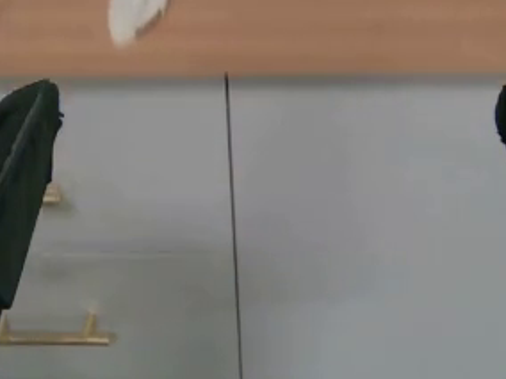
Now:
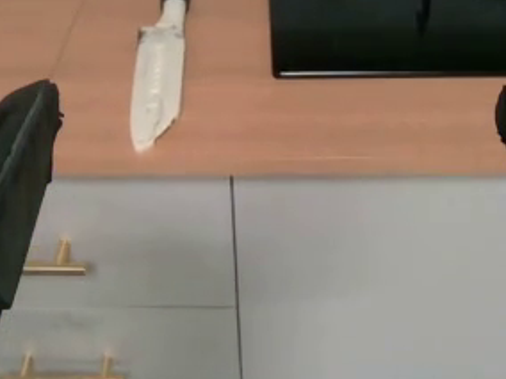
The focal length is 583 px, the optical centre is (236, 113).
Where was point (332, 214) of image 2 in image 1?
[342, 132]
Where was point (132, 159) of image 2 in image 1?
[111, 54]
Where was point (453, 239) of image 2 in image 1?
[480, 167]
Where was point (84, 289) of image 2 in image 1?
[62, 235]
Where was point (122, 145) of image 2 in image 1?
[99, 40]
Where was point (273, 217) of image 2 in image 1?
[274, 138]
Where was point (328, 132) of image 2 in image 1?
[338, 28]
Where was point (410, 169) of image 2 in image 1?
[435, 67]
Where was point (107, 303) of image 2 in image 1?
[89, 254]
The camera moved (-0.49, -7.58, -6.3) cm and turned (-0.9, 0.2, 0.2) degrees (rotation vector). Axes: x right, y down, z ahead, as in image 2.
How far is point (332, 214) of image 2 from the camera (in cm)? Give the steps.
Same point in image 1: (342, 132)
Lens distortion: small
Corrected for the turn = (342, 132) rotated by (0.9, -0.2, -0.2) degrees = (340, 122)
Shift in y = 122 - 214 = -92 px
Pixels from centre = 122 - 113 = 9 px
Depth = (focal length * move down - pixels from centre * move ahead) / shift = (583 * (-7.58) - 9 * (-6.3)) / (-92) = (-4419.14 - (-56.7)) / (-92) = -4362.44 / (-92) = 47.4 cm
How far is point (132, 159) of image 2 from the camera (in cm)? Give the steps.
Same point in image 1: (111, 54)
Lens distortion: small
Corrected for the turn = (111, 54) rotated by (0.9, -0.2, -0.2) degrees = (108, 45)
Shift in y = 45 - 159 = -114 px
Pixels from centre = 45 - 113 = -68 px
Depth = (focal length * move down - pixels from centre * move ahead) / shift = (583 * (-7.58) - (-68) * (-6.3)) / (-114) = (-4419.14 - 428.4) / (-114) = -4847.54 / (-114) = 42.5 cm
